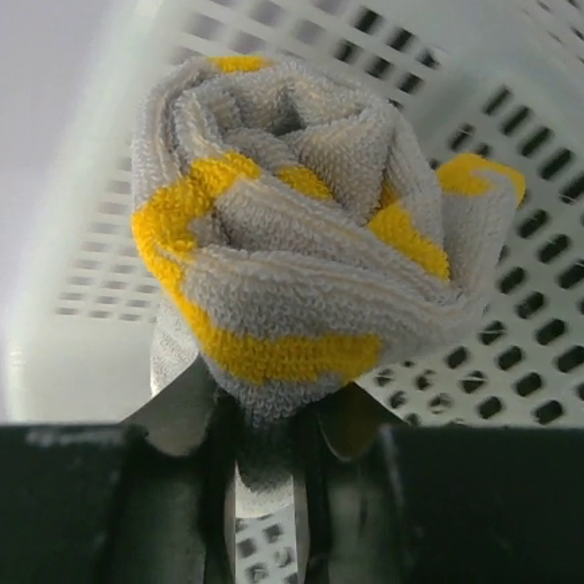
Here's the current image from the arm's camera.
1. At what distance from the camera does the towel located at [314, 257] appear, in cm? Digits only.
8.5
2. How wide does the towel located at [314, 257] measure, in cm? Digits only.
6.5
